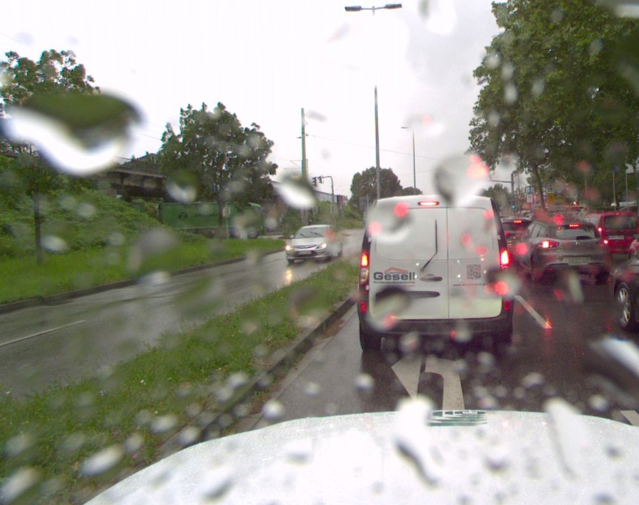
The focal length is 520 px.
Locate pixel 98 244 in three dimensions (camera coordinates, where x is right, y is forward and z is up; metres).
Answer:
(-9.89, 27.79, 0.49)

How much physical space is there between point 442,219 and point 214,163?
101 ft

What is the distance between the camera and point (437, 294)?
547 cm

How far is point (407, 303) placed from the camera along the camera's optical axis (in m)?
5.56

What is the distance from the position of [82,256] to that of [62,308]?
9.61 meters

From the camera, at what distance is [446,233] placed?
5.45 metres

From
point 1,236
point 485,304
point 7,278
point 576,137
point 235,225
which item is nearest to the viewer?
point 485,304

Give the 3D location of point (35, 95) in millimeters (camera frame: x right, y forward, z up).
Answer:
(-8525, 18488, 4938)

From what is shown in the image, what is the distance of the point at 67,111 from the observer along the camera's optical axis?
19.7 metres

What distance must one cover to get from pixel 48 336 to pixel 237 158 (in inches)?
969

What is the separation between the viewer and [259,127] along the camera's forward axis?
109ft

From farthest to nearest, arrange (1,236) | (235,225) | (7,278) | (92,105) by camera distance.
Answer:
(235,225) > (1,236) > (92,105) > (7,278)

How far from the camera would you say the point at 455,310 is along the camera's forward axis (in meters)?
5.41

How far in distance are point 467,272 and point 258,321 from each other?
2806 millimetres

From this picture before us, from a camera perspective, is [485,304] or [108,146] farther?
[108,146]

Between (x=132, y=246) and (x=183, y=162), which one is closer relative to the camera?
(x=132, y=246)

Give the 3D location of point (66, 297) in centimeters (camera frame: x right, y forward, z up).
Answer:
(-609, 1519, -105)

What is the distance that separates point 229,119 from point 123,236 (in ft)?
30.5

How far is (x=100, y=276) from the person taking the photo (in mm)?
17504

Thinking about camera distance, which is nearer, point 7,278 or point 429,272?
point 429,272

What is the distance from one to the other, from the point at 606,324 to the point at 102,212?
3057 cm

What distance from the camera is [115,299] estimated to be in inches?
704

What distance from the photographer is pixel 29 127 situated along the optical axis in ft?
60.4
